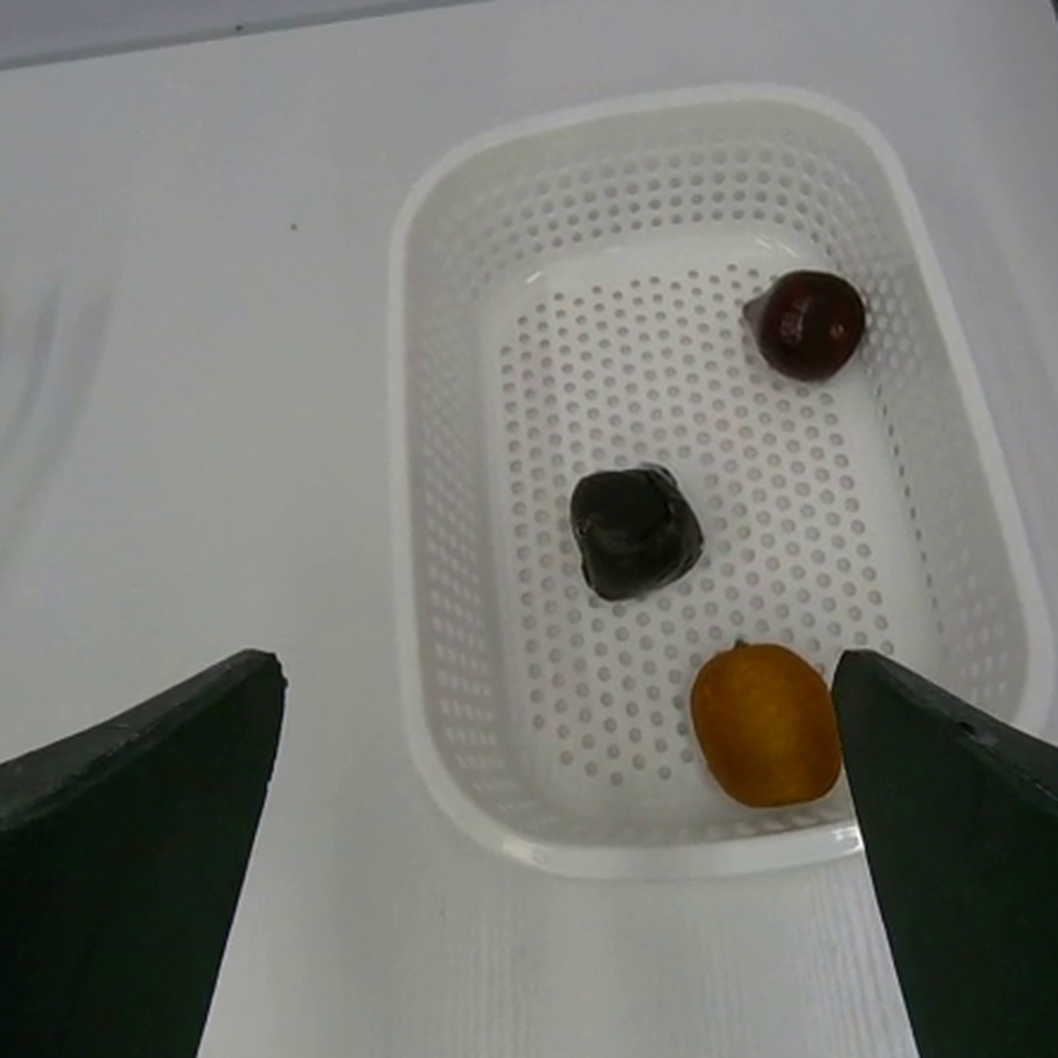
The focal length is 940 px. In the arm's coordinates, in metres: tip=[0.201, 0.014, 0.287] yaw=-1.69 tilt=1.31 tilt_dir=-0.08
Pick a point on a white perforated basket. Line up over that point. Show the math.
White perforated basket: pixel (582, 256)
Spot straight below the gripper: (635, 835)
Offset right in the picture: about -0.024 m
Offset up in the picture: about 0.313 m
Picture right, in the arm's axes = (cos(yaw), sin(yaw)) = (cos(-1.69), sin(-1.69)) = (-0.119, -0.993)
Picture up, in the arm's axes = (-sin(yaw), cos(yaw)) = (0.993, -0.119)
Move = offset right * picture right + offset up * picture up = -0.024 * (-0.119, -0.993) + 0.313 * (0.993, -0.119) = (0.314, -0.013) m
New position = tip + move = (0.201, 0.014) + (0.314, -0.013) = (0.515, 0.001) m
Distance to move = sqrt(0.314^2 + (-0.013)^2) = 0.314 m
Lined up to begin with (within 0.02 m)? 0.314 >= 0.02, so no
